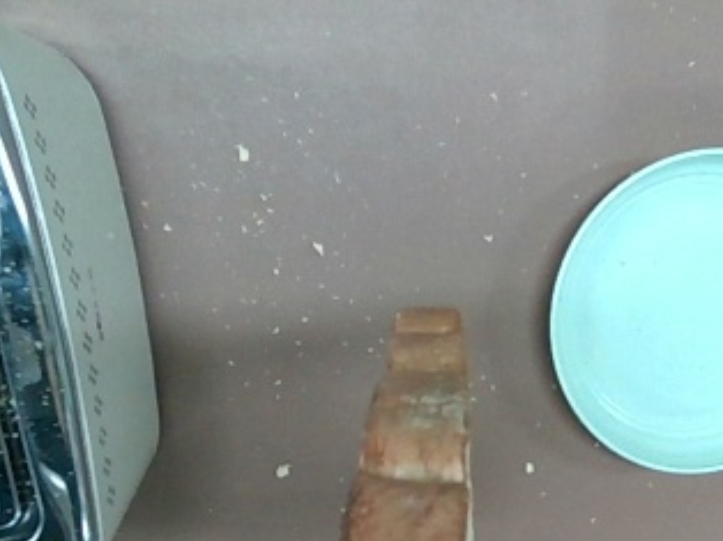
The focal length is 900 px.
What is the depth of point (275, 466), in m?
0.532
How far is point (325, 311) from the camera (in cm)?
51.6
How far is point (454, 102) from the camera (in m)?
0.502
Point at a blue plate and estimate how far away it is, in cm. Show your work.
Pixel: (708, 279)
Edges: (704, 150), (704, 470)
Size in pixels = 470 − 150 = 320 px
Actual size ≈ 19.7 cm
Depth = focal length × actual size / size in pixels = 900 × 19.7 / 320 = 55.4 cm
